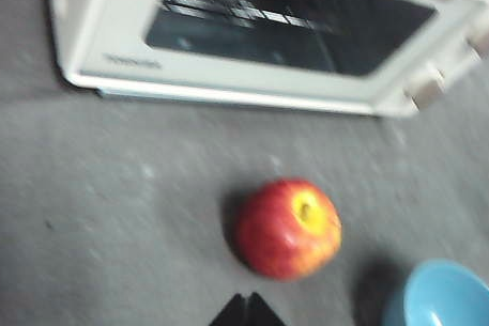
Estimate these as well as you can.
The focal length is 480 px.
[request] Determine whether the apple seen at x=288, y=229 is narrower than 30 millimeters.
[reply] nope
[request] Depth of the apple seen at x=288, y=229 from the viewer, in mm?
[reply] About 337 millimeters from the camera.
